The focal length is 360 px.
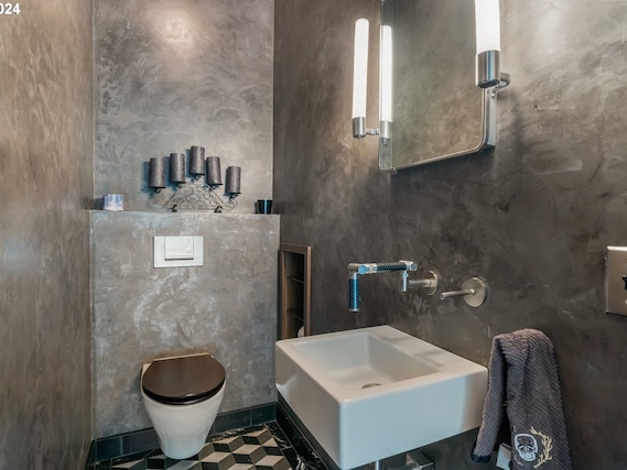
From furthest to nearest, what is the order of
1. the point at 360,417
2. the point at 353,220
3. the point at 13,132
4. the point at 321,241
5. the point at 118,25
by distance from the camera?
the point at 118,25 > the point at 321,241 > the point at 353,220 > the point at 13,132 > the point at 360,417

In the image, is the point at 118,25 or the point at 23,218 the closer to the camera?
the point at 23,218

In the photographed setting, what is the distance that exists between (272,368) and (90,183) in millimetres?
1665

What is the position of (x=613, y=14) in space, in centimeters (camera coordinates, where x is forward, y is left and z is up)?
(70, -60, 44)

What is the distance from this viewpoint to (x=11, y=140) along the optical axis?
0.98 m

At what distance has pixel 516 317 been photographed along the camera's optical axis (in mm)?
905

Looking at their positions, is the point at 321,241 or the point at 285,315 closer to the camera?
the point at 321,241

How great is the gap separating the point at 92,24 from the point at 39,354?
2.06m

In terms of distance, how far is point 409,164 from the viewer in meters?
1.25

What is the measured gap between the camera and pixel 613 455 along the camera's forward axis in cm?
71

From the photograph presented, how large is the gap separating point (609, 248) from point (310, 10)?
1.99 meters

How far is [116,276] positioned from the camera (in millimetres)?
2114

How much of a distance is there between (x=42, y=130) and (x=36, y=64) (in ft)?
0.67

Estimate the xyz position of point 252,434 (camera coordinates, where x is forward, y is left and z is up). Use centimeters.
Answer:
(232, 39, -128)

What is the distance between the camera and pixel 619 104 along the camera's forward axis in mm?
694

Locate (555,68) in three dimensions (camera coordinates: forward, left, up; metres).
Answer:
(0.81, -0.56, 0.38)

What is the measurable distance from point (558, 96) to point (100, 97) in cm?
249

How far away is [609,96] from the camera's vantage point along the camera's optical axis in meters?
0.71

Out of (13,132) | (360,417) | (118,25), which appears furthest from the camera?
(118,25)

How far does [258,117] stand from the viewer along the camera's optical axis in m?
2.73

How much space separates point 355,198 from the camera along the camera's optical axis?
162 cm

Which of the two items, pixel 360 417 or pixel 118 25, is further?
pixel 118 25

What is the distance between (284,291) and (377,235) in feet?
3.75
